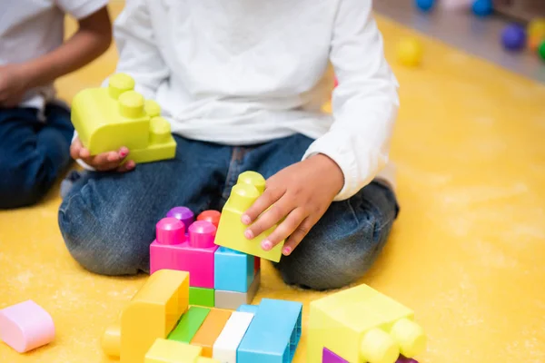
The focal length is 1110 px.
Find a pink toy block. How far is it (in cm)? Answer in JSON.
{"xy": [185, 250], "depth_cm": 104.2}
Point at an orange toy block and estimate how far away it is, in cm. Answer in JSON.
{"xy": [211, 330], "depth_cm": 95.5}
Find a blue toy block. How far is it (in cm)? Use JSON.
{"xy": [232, 270], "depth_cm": 103.4}
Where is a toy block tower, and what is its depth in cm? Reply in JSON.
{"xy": [204, 259], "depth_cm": 103.9}
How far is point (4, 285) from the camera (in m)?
1.076
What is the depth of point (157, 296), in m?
0.937
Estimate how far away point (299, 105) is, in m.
1.179
